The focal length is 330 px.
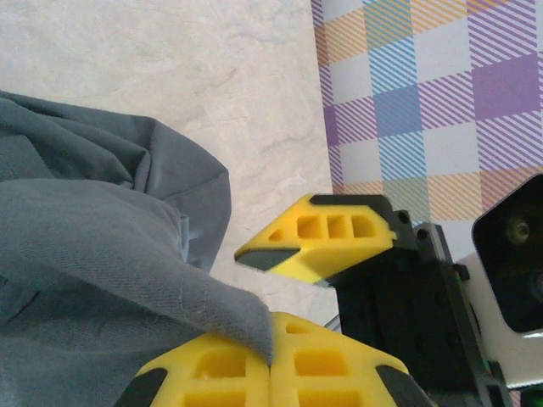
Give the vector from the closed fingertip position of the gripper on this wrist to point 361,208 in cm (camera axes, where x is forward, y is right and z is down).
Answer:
(5.0, 4.0, -3.4)

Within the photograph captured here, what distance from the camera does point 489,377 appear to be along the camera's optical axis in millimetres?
123

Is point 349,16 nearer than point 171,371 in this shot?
No

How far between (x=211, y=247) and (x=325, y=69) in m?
0.527

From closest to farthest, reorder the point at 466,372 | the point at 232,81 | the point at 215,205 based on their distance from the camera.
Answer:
the point at 466,372 < the point at 215,205 < the point at 232,81

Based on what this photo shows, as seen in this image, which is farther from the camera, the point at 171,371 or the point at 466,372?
the point at 466,372

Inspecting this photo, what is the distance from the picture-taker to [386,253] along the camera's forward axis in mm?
142

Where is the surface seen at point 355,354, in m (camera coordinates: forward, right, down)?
(0.067, 0.018, 0.030)

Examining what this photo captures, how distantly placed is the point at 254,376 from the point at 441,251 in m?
0.125

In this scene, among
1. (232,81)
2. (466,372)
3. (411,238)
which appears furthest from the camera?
(232,81)

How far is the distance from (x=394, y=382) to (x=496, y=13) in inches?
26.61

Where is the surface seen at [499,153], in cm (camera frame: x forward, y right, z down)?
(55.8, 39.4, -8.6)

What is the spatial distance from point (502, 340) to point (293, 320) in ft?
0.341

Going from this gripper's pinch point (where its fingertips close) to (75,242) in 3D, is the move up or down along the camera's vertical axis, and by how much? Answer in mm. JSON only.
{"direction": "up", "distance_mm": 24}

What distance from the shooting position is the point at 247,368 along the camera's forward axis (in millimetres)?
65

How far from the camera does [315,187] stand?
2.066 ft

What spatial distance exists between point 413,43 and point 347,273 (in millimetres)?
606

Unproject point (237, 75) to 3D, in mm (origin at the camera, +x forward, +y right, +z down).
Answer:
(483, -42, -187)

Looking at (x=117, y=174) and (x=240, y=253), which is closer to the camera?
(x=240, y=253)

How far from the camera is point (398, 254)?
0.145 meters

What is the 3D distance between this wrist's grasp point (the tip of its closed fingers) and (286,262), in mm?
48

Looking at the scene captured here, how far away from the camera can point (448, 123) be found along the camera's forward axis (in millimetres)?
598

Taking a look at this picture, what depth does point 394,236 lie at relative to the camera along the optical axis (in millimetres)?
141

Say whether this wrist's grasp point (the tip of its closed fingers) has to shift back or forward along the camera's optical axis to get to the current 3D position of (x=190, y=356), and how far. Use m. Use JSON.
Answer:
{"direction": "back", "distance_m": 0.025}

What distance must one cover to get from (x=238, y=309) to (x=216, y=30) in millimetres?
465

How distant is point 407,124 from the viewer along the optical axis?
2.104 feet

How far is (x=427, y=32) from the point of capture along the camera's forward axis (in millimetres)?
596
